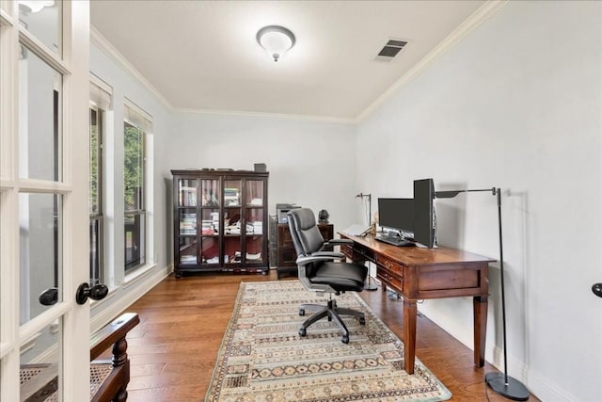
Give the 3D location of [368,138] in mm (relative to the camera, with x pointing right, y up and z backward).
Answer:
(1023, 944, -3914)

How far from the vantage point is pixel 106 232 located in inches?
95.6

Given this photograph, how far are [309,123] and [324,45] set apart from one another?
201cm

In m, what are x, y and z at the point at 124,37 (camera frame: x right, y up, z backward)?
(-1.50, 1.39, -2.19)

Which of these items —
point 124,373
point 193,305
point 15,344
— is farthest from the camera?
point 193,305

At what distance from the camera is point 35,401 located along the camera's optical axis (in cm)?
64

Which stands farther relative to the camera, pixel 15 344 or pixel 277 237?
pixel 277 237

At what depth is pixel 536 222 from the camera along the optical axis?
150cm

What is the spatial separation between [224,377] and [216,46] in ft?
8.55

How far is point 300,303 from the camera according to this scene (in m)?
2.73

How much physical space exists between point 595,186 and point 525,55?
903 millimetres

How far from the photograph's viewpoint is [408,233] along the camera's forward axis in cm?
236

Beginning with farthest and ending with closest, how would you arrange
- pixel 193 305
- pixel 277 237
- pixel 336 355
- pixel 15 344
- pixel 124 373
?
pixel 277 237 → pixel 193 305 → pixel 336 355 → pixel 124 373 → pixel 15 344

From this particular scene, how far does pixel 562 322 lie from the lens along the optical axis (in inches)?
53.9

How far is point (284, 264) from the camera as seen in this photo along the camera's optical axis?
12.0ft

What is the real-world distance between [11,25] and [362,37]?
222 centimetres

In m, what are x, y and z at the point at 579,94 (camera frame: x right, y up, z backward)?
(1.41, 0.54, -1.30)

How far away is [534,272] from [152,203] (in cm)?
374

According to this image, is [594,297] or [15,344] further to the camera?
[594,297]

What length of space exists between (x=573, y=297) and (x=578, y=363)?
32 cm

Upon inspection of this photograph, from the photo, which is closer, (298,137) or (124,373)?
(124,373)

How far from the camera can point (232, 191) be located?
12.4 ft

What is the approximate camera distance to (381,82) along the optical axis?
299cm
